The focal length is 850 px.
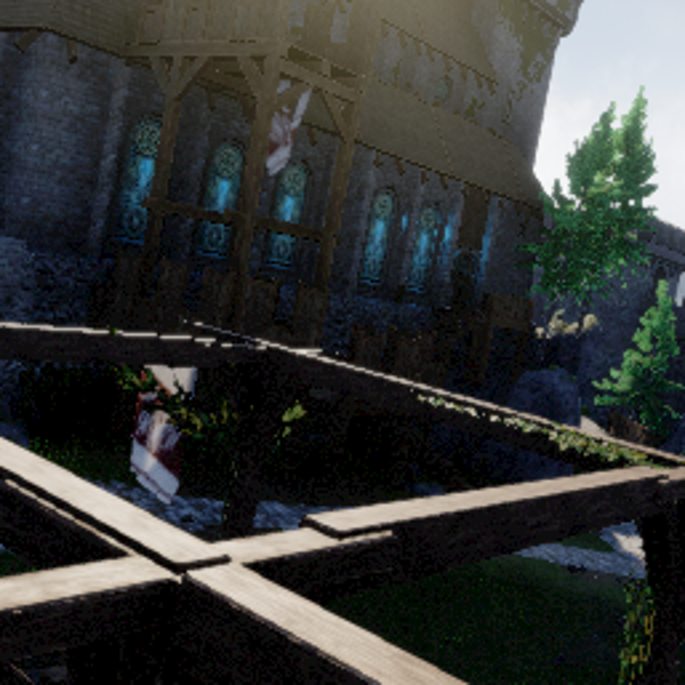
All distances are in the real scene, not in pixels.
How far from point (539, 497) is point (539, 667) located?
17.2m

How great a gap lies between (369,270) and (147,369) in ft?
83.3

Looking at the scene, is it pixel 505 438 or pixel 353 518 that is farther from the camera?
pixel 505 438

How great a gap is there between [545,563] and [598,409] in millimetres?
43146

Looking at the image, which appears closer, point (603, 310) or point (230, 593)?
point (230, 593)

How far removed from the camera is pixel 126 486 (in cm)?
2053

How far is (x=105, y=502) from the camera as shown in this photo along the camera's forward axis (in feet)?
13.1

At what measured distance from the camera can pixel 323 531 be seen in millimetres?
4107

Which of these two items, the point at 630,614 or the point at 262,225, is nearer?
the point at 630,614

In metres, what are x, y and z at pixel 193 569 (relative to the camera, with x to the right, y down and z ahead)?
(-0.54, 0.86, 3.42)

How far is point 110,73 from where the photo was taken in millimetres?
26015

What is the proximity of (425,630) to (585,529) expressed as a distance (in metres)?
15.3

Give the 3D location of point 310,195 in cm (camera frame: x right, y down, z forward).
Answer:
(-100, -553, 3236)

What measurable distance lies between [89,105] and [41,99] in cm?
139

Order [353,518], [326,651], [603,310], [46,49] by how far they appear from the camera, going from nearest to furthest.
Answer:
[326,651], [353,518], [46,49], [603,310]

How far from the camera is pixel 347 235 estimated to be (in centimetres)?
3418

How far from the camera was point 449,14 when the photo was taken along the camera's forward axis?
138 feet

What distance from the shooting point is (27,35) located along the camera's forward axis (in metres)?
24.7

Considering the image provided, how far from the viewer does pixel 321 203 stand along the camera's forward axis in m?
32.6

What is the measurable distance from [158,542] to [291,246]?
29151 millimetres

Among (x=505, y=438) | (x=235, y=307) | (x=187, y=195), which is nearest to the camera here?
(x=505, y=438)

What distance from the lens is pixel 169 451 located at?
11685 millimetres

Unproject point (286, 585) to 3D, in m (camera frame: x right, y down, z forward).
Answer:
(-0.22, 1.04, 3.79)
